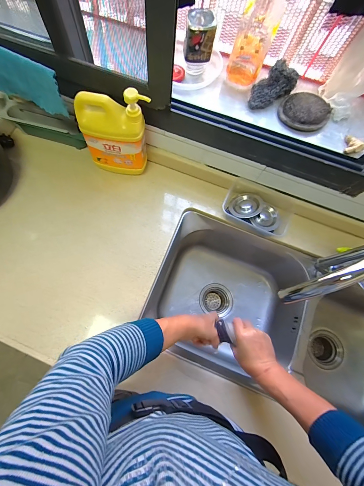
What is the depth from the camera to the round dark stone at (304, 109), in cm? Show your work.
Opposite edges: (277, 112), (331, 112)
True span across the view ≈ 12.7 cm
Span in pixels = 331 − 277 = 54 px
Focal length ≈ 240 px
Distance = focal length × true span ÷ span in pixels = 240 × 12.7 ÷ 54 = 56.4 cm
